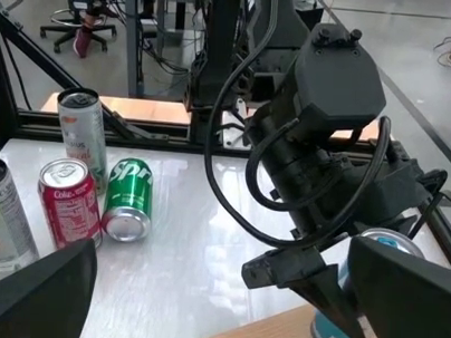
How far does the red can at (68,193) sit from the lid at (65,172)?

~0.031 metres.

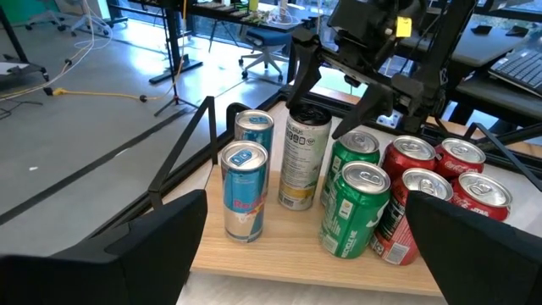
How far does the silver-blue can at (243,159) sit from the white canned beverage at (309,118)?

~0.100 metres.

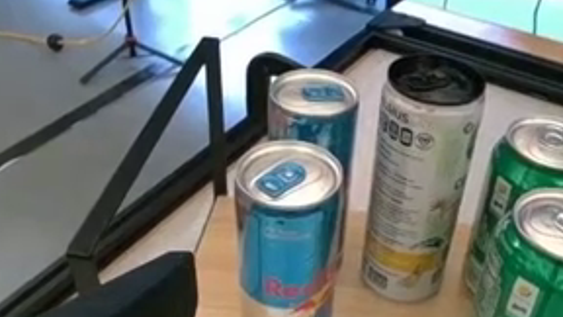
How far does the silver-blue can at (290,175) sit from the white canned beverage at (433,89)?

~0.093 metres.

